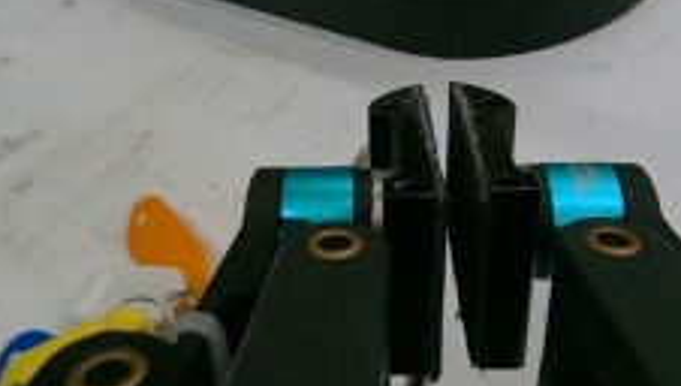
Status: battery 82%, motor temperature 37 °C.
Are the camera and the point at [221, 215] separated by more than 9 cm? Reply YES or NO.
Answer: YES
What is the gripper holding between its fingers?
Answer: The gripper doesn't appear to be holding anything between its fingers.
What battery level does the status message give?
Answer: 82%
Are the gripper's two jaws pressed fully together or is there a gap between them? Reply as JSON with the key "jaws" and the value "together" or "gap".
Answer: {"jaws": "gap"}
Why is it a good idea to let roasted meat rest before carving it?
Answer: Resting lets the juices settle back into the meat, so less runs out when it is cut.
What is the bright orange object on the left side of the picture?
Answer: It looks like a flat orange plastic tag, like the kind used on keys.
